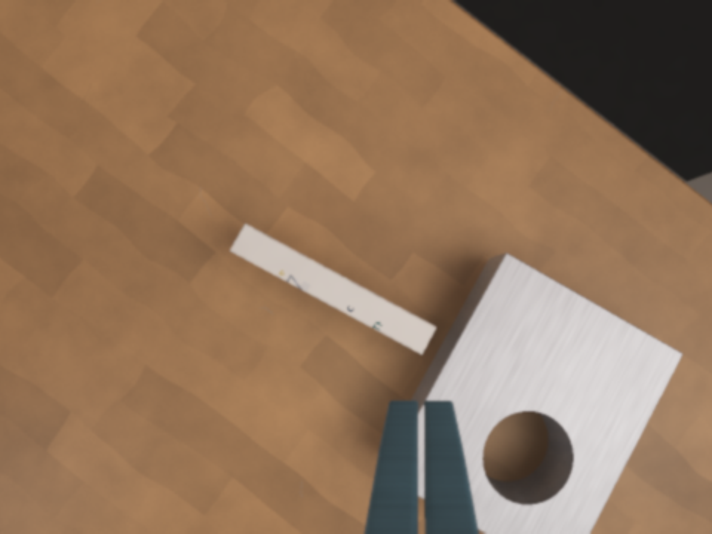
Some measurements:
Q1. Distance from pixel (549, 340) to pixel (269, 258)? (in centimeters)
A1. 14

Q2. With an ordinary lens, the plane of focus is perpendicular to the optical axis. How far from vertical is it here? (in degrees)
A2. 87

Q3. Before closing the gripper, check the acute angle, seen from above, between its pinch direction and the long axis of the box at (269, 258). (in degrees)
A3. 29

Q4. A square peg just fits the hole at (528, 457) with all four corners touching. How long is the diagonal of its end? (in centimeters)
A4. 5

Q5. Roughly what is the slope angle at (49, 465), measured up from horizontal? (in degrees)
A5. 0

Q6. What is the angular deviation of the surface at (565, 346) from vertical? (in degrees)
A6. 90

